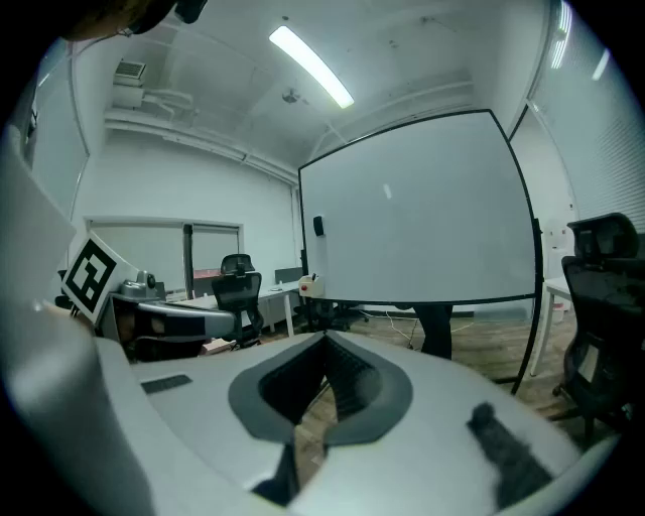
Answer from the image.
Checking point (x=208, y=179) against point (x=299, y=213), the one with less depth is point (x=208, y=179).
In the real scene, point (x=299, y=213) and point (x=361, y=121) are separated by 7.2 feet, point to point.
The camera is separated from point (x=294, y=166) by 9.6 feet.
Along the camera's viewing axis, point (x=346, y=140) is 8.0 feet out.
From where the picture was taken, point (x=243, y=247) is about 7.6 feet away.
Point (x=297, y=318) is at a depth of 9.0 feet.
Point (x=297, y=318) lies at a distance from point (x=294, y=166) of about 10.2 feet.
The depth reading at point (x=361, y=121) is 7.1 feet.
